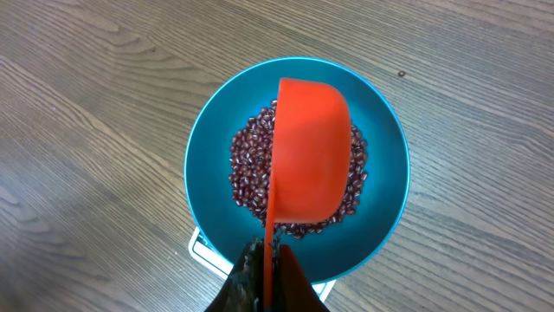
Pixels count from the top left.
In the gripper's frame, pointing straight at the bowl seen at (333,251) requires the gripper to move down.
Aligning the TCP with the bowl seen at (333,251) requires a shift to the right.
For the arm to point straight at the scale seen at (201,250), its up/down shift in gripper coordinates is 0.151 m down.
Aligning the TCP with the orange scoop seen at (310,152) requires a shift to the right.
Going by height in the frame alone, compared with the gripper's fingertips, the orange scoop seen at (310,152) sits higher.
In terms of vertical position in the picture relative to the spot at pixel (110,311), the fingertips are further up.
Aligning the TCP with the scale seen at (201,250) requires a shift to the left.
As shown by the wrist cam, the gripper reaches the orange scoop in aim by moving up.
